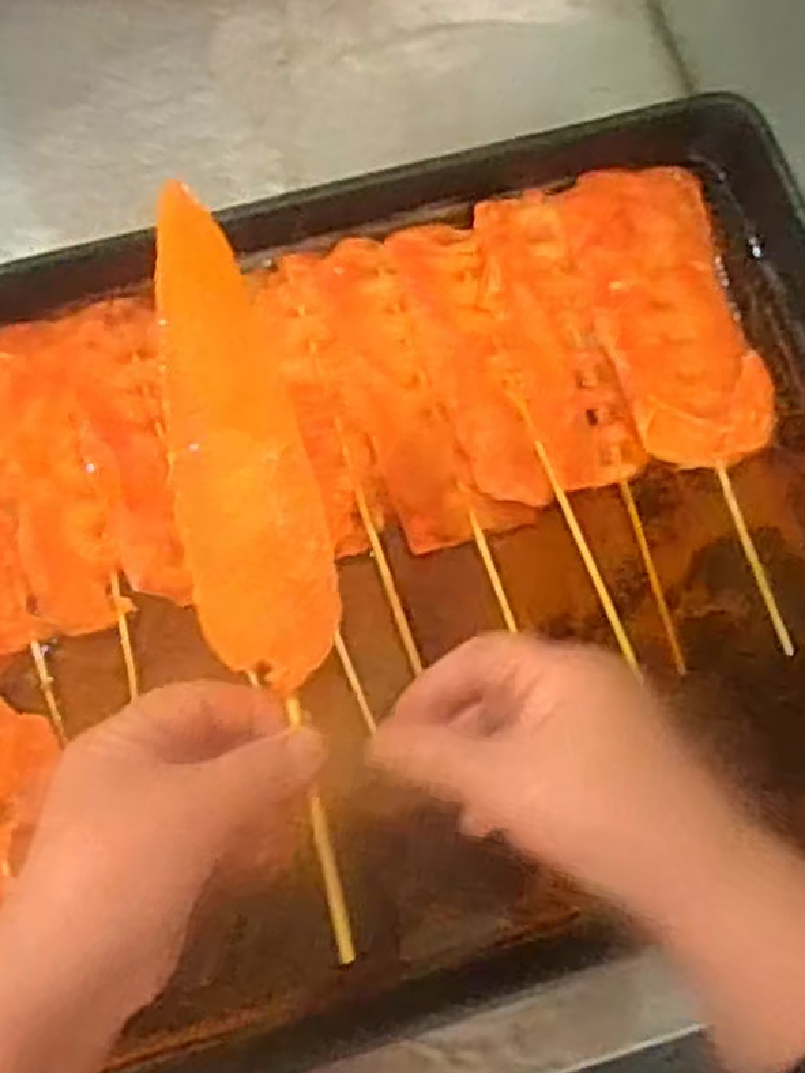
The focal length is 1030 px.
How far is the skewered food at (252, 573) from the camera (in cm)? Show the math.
Edge pixels: (177, 182), (352, 964)
Physical span ≈ 29.3 cm
Apparent span = √((352 - 177)² + (964 - 182)²) = 801 px
Distance from the camera = focal length · physical span / apparent span = 1030 · 29.3 / 801 = 37.7 cm
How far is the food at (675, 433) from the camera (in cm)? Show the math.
Edge pixels: (614, 170), (792, 654)
Physical span ≈ 27.3 cm
Apparent span = √((792 - 614)² + (654 - 170)²) = 516 px
Distance from the camera = focal length · physical span / apparent span = 1030 · 27.3 / 516 = 54.5 cm
